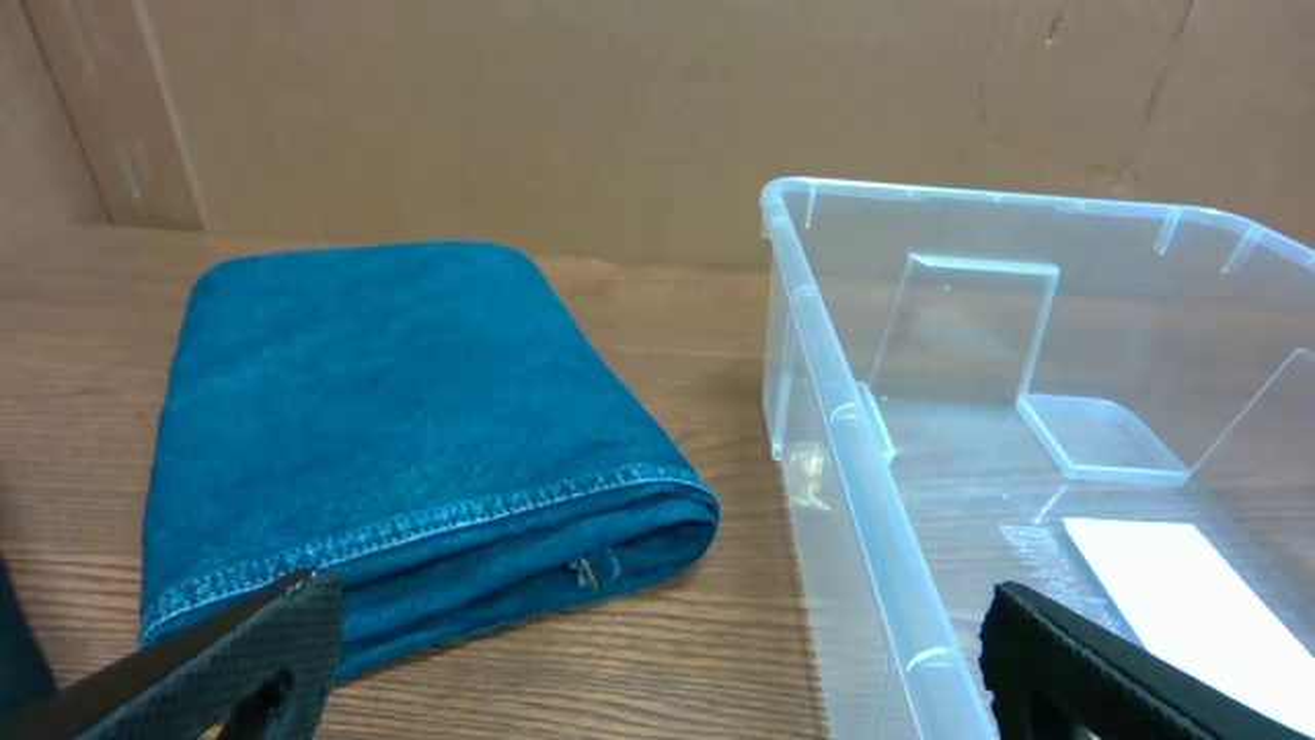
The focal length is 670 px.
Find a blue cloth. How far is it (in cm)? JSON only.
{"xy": [407, 445], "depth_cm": 28.1}
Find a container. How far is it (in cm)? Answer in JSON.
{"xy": [1038, 383], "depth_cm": 43.3}
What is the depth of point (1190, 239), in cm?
38.2
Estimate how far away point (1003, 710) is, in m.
0.09
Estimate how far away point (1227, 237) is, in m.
0.37
